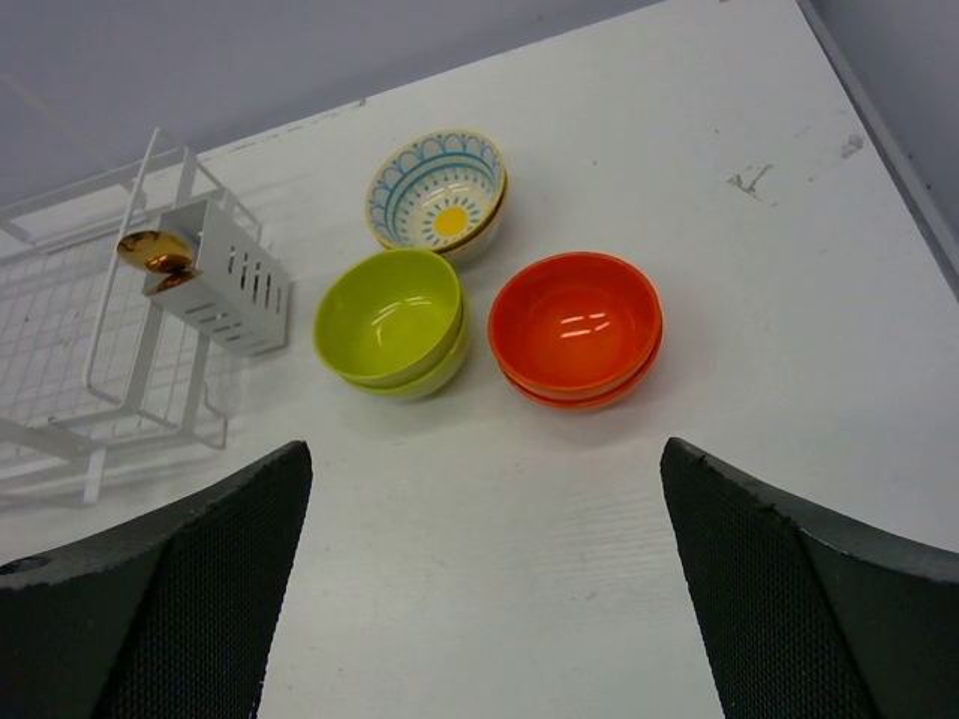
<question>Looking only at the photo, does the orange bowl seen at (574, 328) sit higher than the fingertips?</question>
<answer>yes</answer>
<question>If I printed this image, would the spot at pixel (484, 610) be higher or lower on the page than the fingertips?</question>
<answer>lower</answer>
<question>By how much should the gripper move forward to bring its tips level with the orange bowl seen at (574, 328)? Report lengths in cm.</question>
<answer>21.3cm</answer>
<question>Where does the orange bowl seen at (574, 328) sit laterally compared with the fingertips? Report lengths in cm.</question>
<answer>6.1cm right</answer>
